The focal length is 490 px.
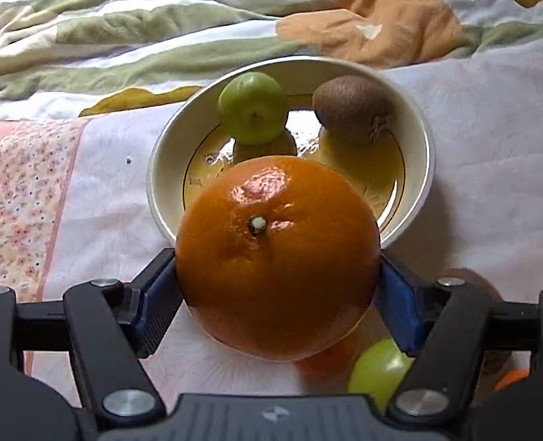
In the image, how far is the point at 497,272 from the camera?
11.79 inches

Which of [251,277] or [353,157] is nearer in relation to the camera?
[251,277]

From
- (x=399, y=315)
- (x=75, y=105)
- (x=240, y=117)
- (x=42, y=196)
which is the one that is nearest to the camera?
(x=399, y=315)

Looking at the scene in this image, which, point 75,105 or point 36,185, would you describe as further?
point 75,105

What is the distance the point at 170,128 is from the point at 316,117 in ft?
0.378

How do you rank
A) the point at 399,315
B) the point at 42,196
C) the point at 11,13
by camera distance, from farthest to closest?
the point at 11,13 → the point at 42,196 → the point at 399,315

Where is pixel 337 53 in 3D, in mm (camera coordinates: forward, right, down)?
(693, 97, -241)

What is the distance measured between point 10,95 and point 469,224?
32.68 inches

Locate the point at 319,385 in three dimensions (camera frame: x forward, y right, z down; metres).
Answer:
(0.283, 0.028, 0.098)

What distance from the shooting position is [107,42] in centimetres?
82.3

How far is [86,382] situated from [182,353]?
250 millimetres

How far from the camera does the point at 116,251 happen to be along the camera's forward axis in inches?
14.19

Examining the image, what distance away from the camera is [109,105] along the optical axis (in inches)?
29.23

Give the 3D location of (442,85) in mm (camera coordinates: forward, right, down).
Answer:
(395, 146, -112)

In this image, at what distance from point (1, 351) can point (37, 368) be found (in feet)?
0.933

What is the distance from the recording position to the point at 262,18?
2.599ft

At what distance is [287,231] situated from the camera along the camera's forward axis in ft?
0.378

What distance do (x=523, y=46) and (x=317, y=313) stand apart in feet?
2.203

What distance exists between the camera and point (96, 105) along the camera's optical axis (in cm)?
75.0

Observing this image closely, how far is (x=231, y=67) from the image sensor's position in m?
0.716

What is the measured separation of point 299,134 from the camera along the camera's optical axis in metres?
0.383

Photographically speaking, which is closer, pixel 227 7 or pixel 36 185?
pixel 36 185

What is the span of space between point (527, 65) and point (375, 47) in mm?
330
